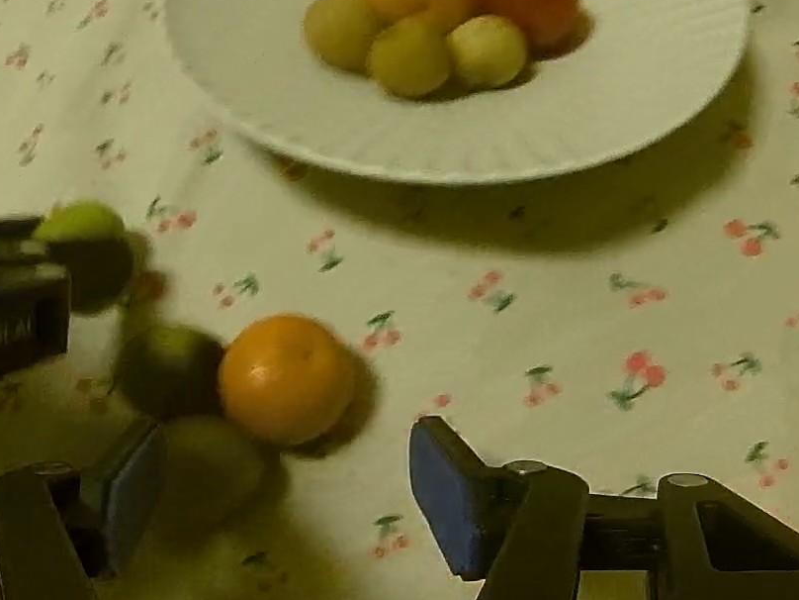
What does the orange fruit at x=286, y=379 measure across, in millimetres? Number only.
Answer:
34
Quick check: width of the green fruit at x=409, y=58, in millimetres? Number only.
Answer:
26
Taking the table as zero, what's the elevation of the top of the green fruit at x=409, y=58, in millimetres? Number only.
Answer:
33
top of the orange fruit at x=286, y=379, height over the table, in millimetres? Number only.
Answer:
24
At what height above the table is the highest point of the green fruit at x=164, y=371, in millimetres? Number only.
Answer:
20
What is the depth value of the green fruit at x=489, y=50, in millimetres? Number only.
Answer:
233
